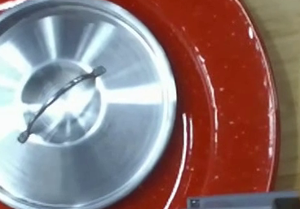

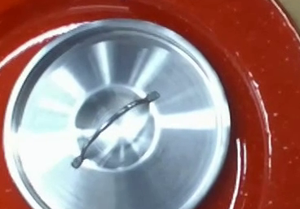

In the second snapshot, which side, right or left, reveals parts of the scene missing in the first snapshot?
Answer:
left
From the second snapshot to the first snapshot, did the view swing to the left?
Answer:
no
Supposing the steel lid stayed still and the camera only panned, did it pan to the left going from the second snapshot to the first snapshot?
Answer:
no
